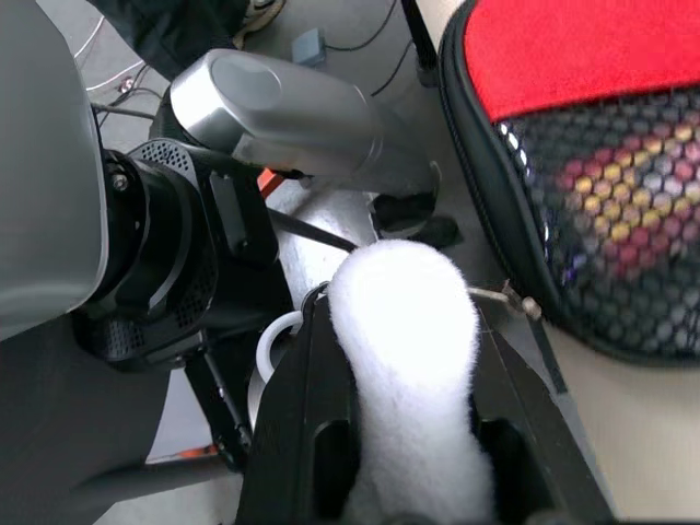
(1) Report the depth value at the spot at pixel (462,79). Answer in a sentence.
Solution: The depth is 15 centimetres.
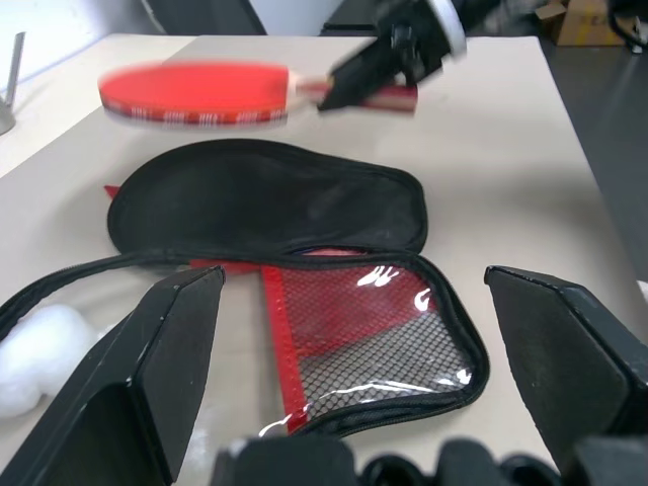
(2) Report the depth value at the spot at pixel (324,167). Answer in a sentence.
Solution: The depth is 37 centimetres.
